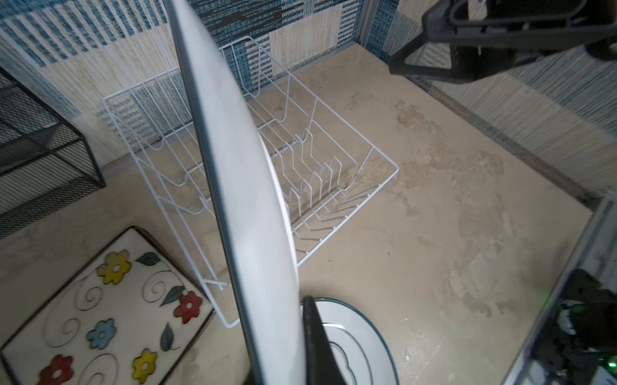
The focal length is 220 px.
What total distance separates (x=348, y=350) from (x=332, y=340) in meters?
0.026

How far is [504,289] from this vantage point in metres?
0.391

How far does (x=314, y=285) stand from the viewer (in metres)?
0.378

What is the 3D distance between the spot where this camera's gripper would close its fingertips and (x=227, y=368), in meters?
0.322

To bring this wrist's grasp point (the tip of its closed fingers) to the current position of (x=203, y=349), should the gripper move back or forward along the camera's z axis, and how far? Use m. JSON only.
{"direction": "forward", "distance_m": 0.235}

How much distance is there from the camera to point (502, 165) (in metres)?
0.516

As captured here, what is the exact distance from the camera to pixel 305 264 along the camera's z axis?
0.393 m

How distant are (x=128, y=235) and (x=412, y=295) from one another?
498mm

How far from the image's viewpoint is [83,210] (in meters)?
0.419

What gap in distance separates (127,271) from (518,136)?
88.9 cm

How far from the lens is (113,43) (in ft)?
1.190

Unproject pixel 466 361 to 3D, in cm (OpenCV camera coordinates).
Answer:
(26.6, 25.8, 34.1)

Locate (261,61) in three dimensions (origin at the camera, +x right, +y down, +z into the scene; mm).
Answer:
(-97, -308, 562)

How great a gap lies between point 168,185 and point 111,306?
21.5 centimetres

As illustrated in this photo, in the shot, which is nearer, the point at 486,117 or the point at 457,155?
the point at 457,155

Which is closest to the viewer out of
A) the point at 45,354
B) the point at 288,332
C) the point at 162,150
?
the point at 288,332

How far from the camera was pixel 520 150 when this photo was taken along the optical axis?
550mm

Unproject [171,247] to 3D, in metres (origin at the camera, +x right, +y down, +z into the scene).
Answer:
(-0.232, 0.104, 0.396)

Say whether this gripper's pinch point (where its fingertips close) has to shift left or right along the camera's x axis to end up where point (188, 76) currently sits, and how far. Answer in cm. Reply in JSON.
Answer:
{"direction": "left", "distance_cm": 3.0}

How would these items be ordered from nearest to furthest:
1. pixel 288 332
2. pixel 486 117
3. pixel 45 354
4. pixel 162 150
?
pixel 288 332 → pixel 45 354 → pixel 162 150 → pixel 486 117

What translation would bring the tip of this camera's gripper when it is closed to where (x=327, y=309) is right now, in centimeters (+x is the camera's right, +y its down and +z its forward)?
(4.6, 13.0, 24.4)

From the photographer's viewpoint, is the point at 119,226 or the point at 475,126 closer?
the point at 119,226

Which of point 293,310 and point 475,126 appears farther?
point 475,126

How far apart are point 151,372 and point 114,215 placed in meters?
0.276

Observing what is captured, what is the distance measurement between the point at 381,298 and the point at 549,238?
0.381m

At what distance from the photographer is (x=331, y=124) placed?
548 mm

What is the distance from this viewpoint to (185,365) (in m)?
0.321
